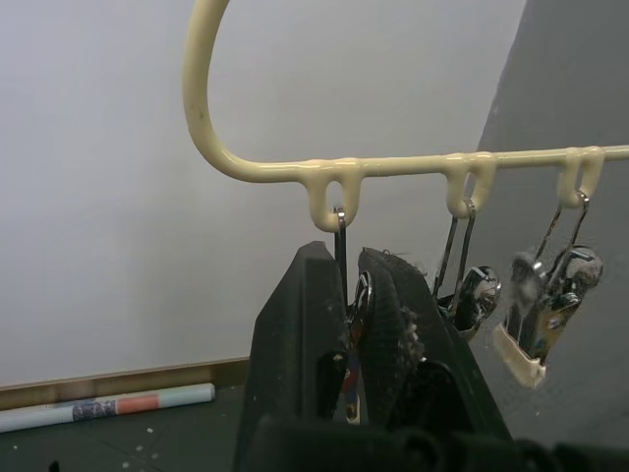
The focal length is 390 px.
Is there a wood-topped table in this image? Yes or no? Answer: no
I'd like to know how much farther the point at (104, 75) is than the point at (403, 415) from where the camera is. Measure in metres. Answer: 0.45 meters
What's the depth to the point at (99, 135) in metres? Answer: 0.56 meters
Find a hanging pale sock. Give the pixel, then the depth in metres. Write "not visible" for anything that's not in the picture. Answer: not visible
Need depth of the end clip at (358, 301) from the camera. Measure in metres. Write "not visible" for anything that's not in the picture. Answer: 0.09 meters
